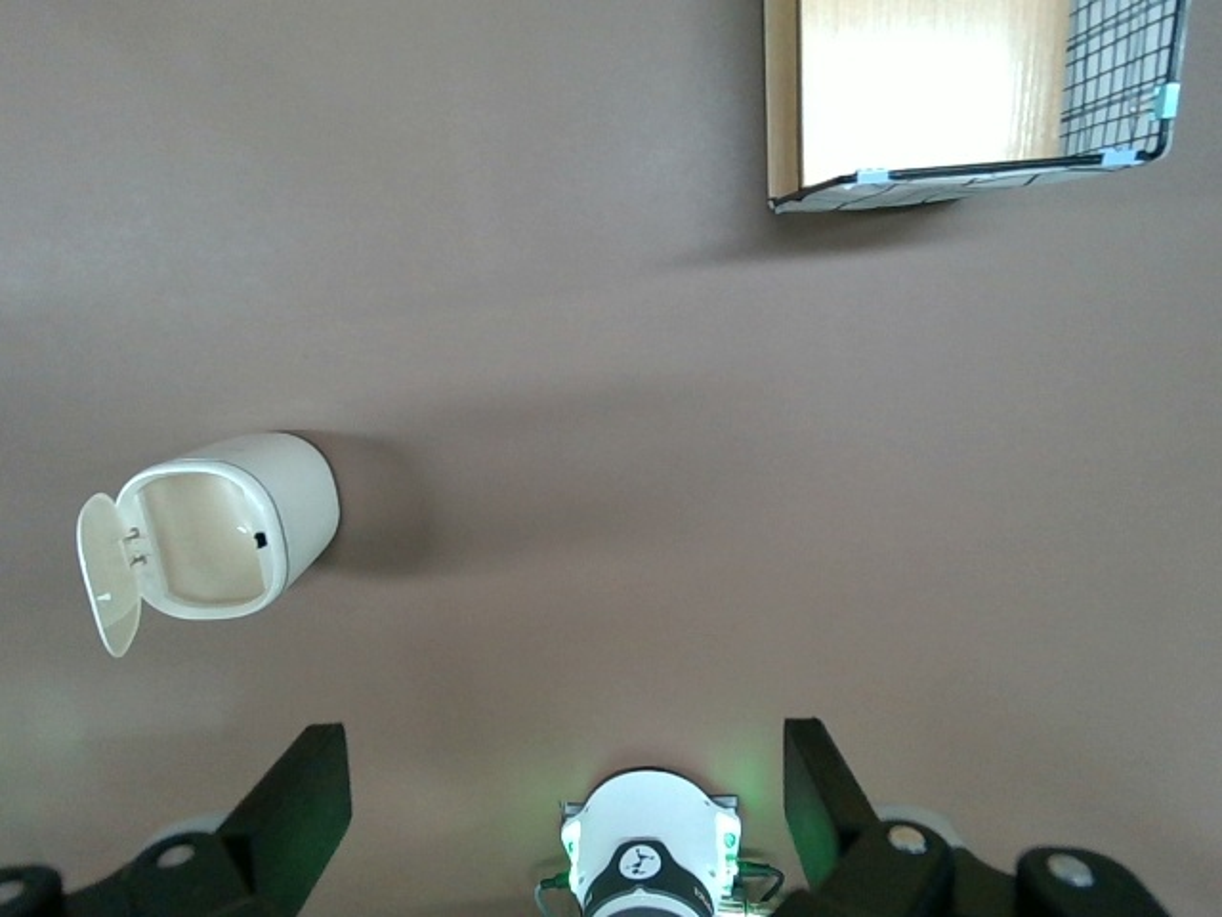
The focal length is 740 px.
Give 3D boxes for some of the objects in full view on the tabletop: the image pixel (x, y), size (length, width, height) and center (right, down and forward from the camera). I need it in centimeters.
- white plastic trash bin: [222, 530], [13.3, 12.5, 19.7], [-31.8, 5.3, 61.1] cm

